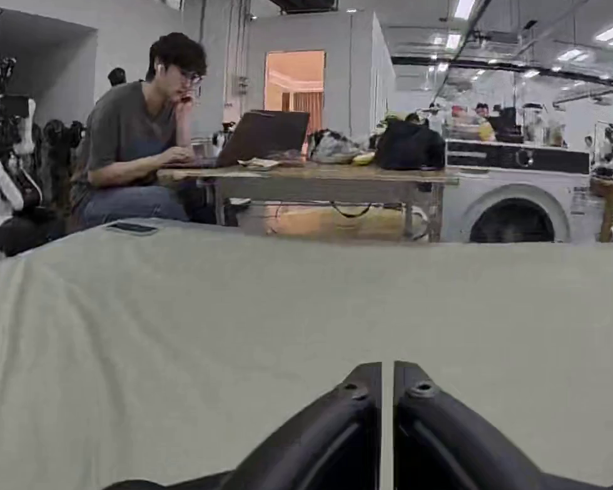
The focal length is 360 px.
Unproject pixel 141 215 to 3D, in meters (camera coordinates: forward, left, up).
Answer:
(1.211, 0.597, 0.093)

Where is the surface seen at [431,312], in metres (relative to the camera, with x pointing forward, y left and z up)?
(0.546, -0.199, -0.112)

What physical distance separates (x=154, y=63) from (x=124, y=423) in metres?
1.33

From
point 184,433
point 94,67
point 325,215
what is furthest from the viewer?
point 94,67

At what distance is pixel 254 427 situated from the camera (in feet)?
1.11

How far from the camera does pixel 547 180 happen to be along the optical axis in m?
1.08

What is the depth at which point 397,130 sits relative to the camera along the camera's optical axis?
3.938 ft

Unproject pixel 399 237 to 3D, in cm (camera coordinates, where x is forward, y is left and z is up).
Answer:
(136.4, -36.3, 2.9)

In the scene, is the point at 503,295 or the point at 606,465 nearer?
the point at 606,465

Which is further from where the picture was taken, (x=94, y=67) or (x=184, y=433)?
(x=94, y=67)

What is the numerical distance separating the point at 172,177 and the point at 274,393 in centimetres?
102.4

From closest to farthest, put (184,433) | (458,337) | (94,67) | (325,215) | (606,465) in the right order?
(606,465) → (184,433) → (458,337) → (325,215) → (94,67)

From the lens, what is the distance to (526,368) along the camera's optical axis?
14.72 inches

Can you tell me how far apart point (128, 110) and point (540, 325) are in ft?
4.87

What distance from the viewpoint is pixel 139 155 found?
4.274 ft

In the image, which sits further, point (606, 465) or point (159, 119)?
point (159, 119)

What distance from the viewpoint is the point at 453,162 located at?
117.2cm

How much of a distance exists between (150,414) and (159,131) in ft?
4.18

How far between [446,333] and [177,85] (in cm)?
129.4

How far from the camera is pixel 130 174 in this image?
1.25 m

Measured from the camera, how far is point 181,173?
3.923 ft

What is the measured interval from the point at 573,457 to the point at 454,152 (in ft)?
3.68

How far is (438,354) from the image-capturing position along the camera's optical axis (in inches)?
17.15
